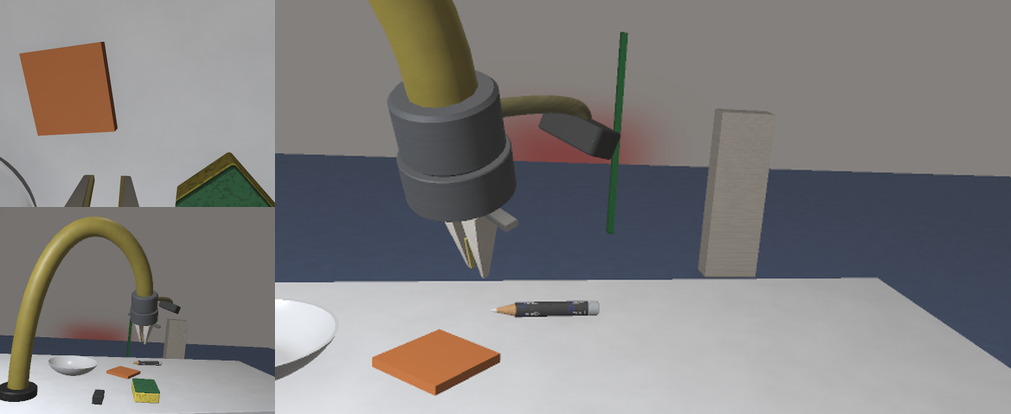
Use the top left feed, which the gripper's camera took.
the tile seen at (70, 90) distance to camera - 23.3 centimeters
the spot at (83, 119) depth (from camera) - 23.7 centimeters
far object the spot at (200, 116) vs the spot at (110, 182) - The spot at (110, 182)
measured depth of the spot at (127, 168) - 25.1 centimeters
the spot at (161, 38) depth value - 21.4 centimeters
